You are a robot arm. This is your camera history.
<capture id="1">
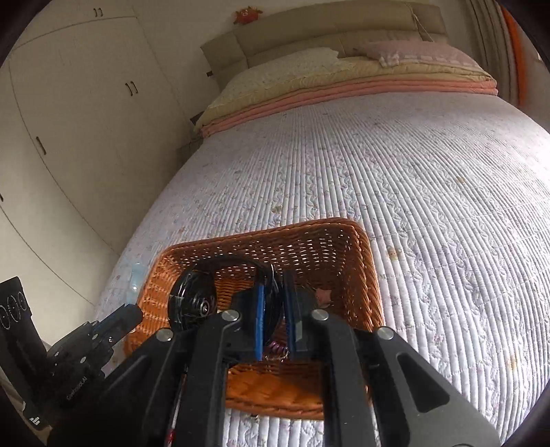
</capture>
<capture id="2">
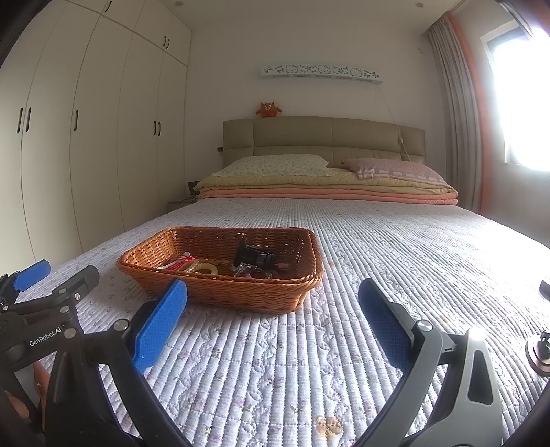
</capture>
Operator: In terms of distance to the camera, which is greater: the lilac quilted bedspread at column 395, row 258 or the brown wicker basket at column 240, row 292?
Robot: The lilac quilted bedspread.
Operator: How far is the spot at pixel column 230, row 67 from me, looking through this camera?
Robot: 169.6 centimeters.
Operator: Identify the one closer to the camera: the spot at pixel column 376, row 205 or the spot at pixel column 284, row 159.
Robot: The spot at pixel column 376, row 205.
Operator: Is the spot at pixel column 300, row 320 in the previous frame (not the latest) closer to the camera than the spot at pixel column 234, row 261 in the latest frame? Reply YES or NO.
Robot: YES.
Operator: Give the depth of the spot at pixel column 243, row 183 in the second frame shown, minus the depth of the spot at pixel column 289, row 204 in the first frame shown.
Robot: 86.0 centimeters.
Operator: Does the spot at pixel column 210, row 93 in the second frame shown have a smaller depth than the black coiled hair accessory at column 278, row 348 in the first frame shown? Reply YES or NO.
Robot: NO.
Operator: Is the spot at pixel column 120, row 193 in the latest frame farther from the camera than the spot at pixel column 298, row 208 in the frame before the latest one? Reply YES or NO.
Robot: YES.
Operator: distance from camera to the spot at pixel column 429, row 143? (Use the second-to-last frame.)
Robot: 37.0 centimeters.
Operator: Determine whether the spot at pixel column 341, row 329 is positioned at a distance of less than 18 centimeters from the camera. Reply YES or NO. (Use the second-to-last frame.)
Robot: YES.
